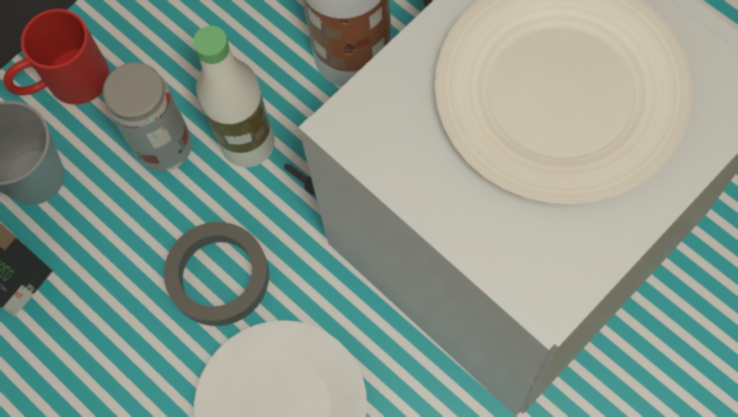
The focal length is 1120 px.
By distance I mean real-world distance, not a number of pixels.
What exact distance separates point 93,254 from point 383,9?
1.310ft

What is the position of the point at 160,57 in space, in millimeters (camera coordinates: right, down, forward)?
(-235, -170, 1259)

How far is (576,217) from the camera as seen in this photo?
0.855 m

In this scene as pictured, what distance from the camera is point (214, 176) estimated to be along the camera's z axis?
1.207 metres

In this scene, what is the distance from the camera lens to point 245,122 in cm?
110.9

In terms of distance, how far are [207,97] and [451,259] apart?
342 mm

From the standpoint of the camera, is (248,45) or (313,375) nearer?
(313,375)

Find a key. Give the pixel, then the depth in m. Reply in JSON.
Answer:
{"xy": [301, 178], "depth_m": 1.199}

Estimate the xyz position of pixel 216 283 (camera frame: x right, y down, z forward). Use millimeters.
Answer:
(-159, 79, 1166)

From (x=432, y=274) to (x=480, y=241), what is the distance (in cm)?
8.0

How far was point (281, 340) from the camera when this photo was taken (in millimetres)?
1129

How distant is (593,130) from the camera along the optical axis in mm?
875

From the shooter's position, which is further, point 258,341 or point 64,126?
point 64,126

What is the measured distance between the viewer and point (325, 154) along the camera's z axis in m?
0.891

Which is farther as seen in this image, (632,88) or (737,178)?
(737,178)

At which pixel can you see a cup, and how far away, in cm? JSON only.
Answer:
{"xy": [25, 153], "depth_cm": 122.1}

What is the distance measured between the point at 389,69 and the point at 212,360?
1.252 ft

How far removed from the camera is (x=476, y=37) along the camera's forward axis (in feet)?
2.946

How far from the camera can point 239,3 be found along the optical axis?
4.194 ft
